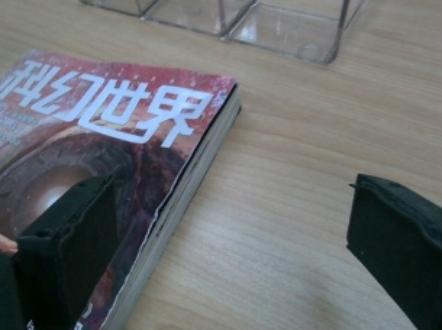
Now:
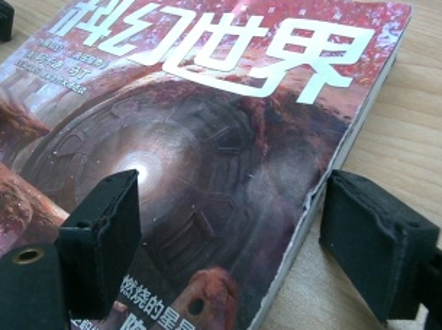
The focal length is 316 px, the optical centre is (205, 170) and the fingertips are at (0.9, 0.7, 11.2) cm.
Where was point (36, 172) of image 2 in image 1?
out of view
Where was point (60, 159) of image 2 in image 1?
out of view
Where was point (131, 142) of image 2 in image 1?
[52, 181]
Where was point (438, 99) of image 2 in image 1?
[264, 136]
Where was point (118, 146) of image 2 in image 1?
[43, 185]
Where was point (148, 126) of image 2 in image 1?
[65, 168]
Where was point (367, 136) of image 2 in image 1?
[218, 165]
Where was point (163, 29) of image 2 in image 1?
[80, 92]
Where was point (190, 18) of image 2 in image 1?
[100, 83]
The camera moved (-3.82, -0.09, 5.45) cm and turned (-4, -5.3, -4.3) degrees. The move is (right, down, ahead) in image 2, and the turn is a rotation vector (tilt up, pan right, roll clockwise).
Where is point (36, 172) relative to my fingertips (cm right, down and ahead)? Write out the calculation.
Same point in image 1: out of view, so can't triangulate
Depth by eye ≈ 13.2 cm
Right of the camera = (x − centre x) × depth / focal length = (36 − 205) × 13.2 / 316 = -7.1 cm
Down from the camera = (y − centre y) × depth / focal length = (172 − 170) × 13.2 / 316 = 0.1 cm
Offset = (right, down, depth) − fingertips = (-7.1, 0.1, 13.2) − (0.9, 0.7, 11.2) = (-8.0, -0.6, 2.0) cm
Would the fingertips close on that exact spot? no
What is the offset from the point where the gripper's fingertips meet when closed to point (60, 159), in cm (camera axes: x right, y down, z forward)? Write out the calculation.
Same point in image 1: out of view, so can't triangulate
Depth by eye ≈ 13.3 cm
Right of the camera = (x − centre x) × depth / focal length = (60 − 205) × 13.3 / 316 = -6.1 cm
Down from the camera = (y − centre y) × depth / focal length = (159 − 170) × 13.3 / 316 = -0.5 cm
Offset = (right, down, depth) − fingertips = (-6.1, -0.5, 13.3) − (0.9, 0.7, 11.2) = (-7.0, -1.2, 2.1) cm
Would the fingertips close on that exact spot? no
